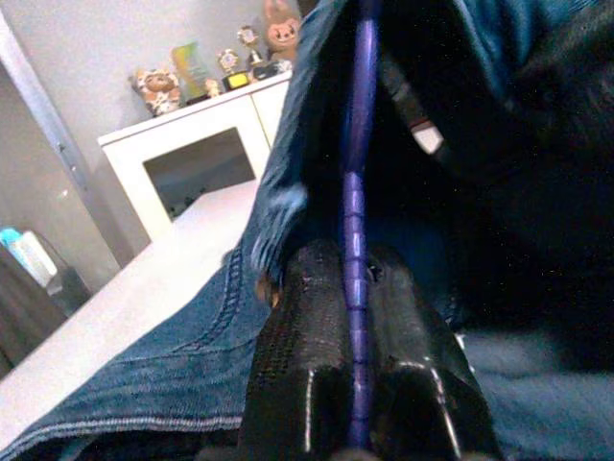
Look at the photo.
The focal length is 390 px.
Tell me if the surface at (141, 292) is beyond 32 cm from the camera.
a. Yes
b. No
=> a. Yes
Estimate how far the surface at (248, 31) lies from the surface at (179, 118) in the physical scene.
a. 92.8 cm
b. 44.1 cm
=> b. 44.1 cm
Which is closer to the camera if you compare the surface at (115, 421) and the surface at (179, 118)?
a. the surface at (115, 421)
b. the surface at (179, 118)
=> a. the surface at (115, 421)
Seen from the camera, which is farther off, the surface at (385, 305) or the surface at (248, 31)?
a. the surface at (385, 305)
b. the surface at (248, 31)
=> b. the surface at (248, 31)
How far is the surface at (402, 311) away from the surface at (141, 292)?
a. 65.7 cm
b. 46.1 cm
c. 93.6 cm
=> b. 46.1 cm
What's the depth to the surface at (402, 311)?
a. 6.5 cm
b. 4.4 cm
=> a. 6.5 cm
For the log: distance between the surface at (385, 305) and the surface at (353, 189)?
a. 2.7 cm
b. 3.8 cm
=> a. 2.7 cm
